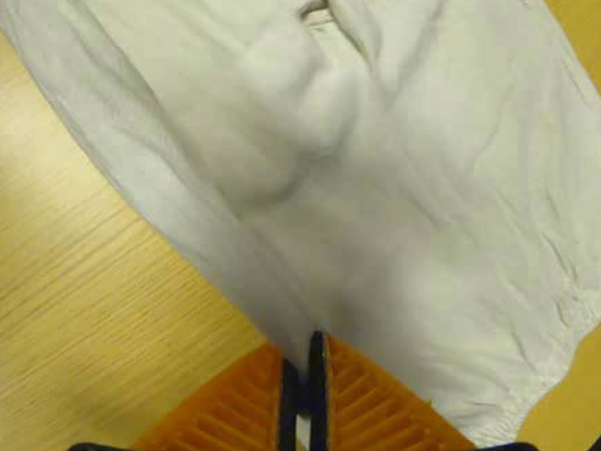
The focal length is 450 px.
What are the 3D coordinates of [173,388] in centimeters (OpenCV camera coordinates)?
(-5.9, 9.0, 19.0)

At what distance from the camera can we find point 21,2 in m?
0.155

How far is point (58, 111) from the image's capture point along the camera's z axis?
0.173 m

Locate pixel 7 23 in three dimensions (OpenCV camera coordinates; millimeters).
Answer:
(-147, -106, 160)

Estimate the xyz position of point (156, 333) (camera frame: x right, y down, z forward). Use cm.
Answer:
(-6.5, 5.8, 18.9)

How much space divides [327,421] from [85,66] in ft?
0.593

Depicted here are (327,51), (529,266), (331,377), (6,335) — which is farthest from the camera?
(529,266)

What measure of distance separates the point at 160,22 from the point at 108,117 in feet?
0.211

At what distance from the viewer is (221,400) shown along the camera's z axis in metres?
0.106

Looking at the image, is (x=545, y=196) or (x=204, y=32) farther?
(x=545, y=196)

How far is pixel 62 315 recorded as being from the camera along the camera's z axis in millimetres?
176

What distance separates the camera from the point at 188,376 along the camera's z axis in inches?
7.58

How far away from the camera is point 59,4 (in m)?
0.163

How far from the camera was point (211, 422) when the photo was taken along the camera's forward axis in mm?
95

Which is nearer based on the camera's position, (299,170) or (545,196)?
(299,170)

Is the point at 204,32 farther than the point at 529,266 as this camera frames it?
No

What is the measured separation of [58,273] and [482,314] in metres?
0.227

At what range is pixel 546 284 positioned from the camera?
0.261 meters

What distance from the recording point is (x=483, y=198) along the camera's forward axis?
0.244 metres

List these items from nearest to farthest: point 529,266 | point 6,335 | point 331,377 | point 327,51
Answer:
point 331,377
point 6,335
point 327,51
point 529,266

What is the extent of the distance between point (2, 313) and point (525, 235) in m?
0.295

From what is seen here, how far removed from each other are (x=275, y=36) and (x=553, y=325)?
0.275 metres

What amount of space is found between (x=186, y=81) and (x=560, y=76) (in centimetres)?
28.0
